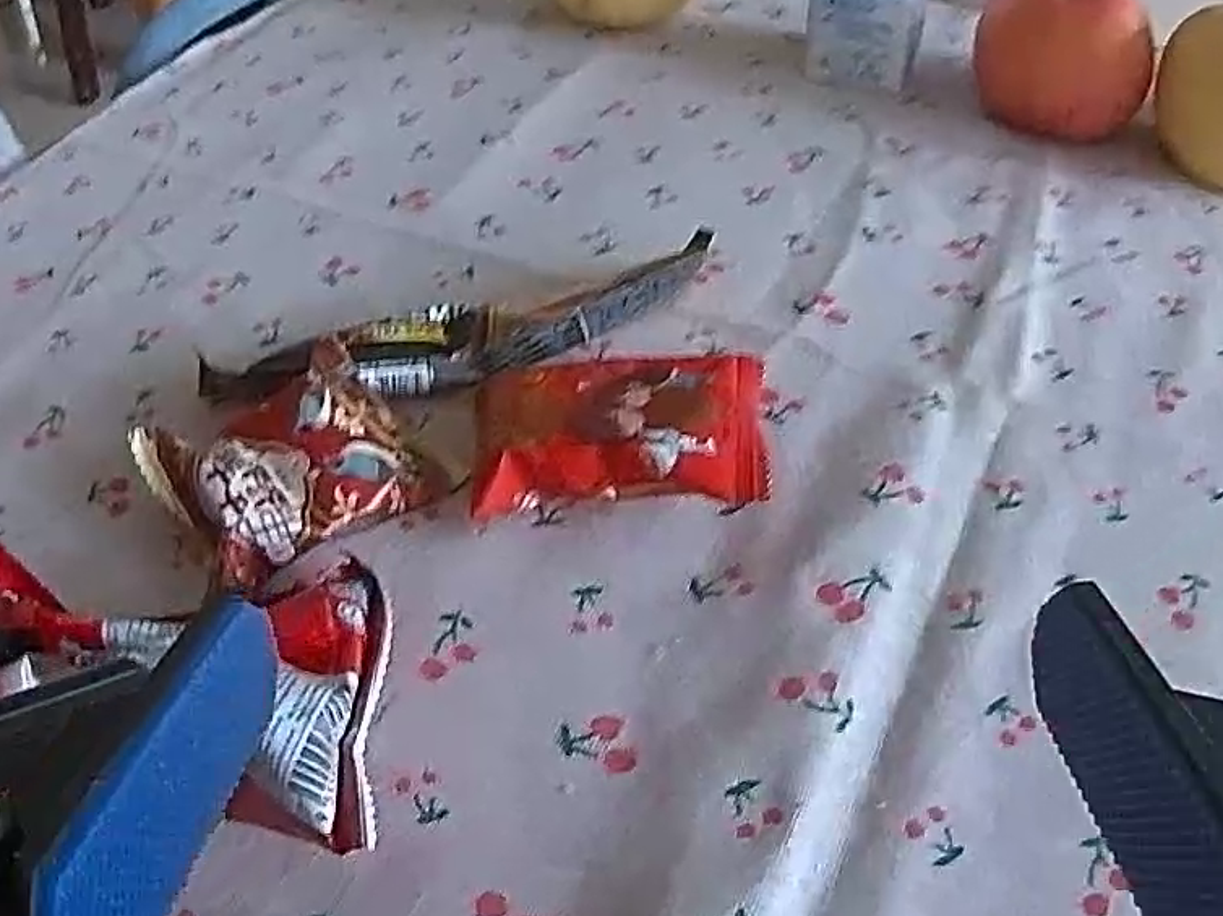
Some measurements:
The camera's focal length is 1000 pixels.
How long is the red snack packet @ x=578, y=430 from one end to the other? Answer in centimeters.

7

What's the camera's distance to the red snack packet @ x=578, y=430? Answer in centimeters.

24

